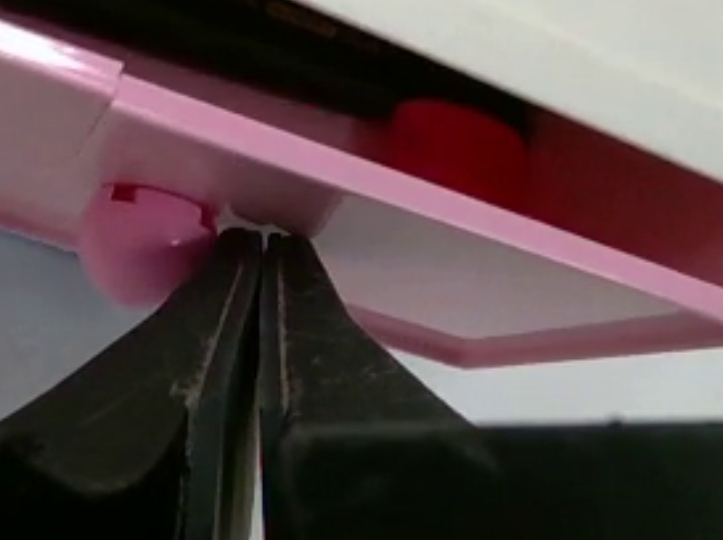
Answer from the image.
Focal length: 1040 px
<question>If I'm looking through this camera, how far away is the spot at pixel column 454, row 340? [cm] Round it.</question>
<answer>19 cm.</answer>
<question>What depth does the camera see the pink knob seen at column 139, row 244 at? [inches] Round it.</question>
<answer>5 in.</answer>
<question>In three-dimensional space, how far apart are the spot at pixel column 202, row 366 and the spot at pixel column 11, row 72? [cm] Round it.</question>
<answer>4 cm.</answer>
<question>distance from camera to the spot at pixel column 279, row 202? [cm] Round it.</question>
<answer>13 cm.</answer>
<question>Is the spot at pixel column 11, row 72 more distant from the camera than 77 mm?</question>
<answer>Yes.</answer>
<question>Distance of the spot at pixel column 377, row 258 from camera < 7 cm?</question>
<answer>No.</answer>
